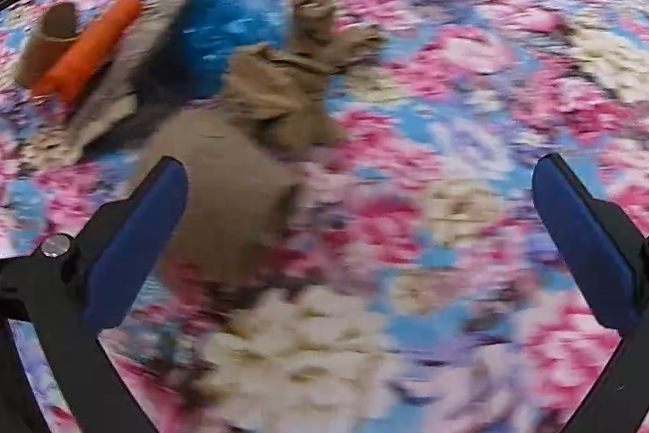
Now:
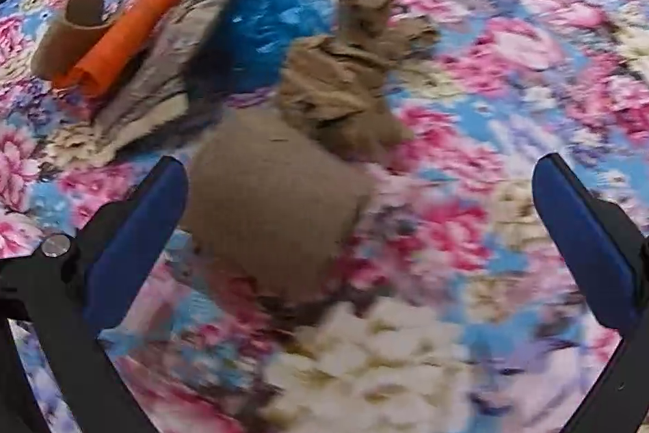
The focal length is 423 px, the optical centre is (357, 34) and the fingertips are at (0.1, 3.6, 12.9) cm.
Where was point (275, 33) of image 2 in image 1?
[222, 42]
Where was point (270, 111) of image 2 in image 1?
[213, 113]
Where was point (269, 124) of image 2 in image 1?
[210, 123]
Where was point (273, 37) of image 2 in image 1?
[219, 46]
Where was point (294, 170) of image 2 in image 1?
[231, 168]
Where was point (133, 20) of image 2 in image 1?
[98, 33]
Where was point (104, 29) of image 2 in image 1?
[74, 41]
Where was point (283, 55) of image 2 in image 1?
[225, 62]
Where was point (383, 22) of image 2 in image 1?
[327, 31]
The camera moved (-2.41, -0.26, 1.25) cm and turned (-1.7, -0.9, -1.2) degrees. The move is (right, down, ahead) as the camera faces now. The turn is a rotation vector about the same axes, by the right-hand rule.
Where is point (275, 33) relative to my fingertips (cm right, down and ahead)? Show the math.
In image 1: (222, 42)
Lens distortion: too large to triangulate
Depth by eye ≈ 17.3 cm
Right of the camera = (x - centre x) × depth / focal length = (275 - 357) × 17.3 / 423 = -3.4 cm
Down from the camera = (y - centre y) × depth / focal length = (33 - 34) × 17.3 / 423 = 0.0 cm
Offset = (right, down, depth) - fingertips = (-3.4, 0.0, 17.3) - (0.1, 3.6, 12.9) = (-3.5, -3.6, 4.4) cm
Would closing now pinch that exact spot? no
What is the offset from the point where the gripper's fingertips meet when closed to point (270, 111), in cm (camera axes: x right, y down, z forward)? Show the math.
In image 1: (213, 113)
Lens distortion: too large to triangulate
Depth by eye ≈ 14.8 cm
Right of the camera = (x - centre x) × depth / focal length = (270 - 357) × 14.8 / 423 = -3.0 cm
Down from the camera = (y - centre y) × depth / focal length = (111 - 34) × 14.8 / 423 = 2.7 cm
Offset = (right, down, depth) - fingertips = (-3.0, 2.7, 14.8) - (0.1, 3.6, 12.9) = (-3.1, -0.9, 1.9) cm
Would closing now pinch that exact spot? no
